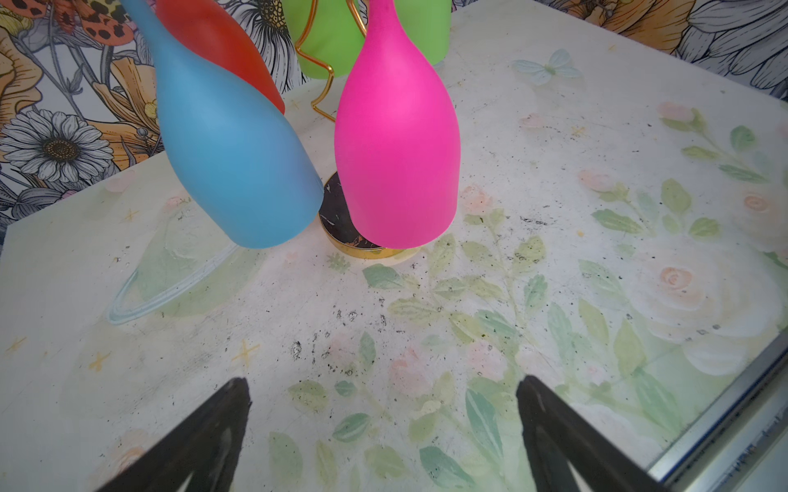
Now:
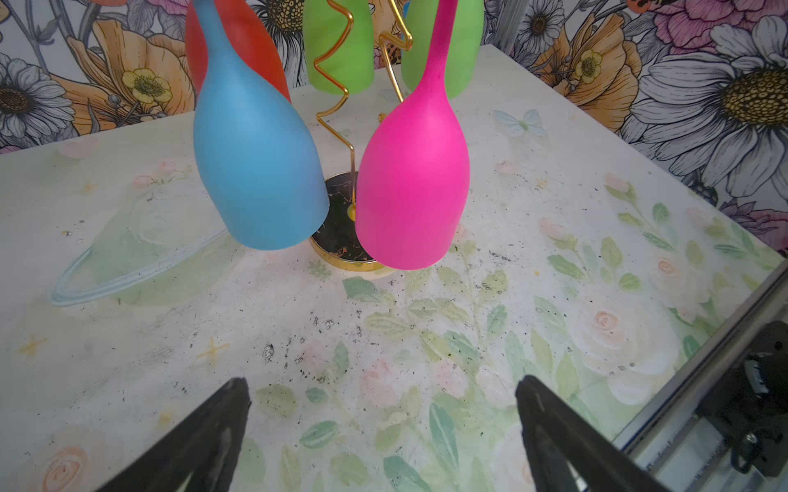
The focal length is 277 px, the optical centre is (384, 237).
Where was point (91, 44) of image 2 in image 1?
[113, 85]
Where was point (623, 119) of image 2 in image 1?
[680, 34]
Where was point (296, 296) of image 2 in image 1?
[318, 291]
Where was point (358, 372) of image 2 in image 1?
[385, 361]
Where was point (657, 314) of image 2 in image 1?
[748, 262]
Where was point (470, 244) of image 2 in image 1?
[498, 213]
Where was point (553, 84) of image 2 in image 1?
[584, 15]
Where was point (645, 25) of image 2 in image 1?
out of view
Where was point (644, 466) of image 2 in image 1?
[743, 450]
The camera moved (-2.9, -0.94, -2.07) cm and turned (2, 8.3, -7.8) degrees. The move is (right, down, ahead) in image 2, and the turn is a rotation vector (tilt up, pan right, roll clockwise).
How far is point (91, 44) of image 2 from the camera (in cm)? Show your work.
In image 1: (113, 85)
Lens distortion: small, but non-square pixels can throw off triangulation
Depth ≈ 41.0 cm
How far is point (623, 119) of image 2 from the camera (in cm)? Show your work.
In image 1: (680, 34)
Lens distortion: small, but non-square pixels can throw off triangulation
Depth ≈ 61.7 cm
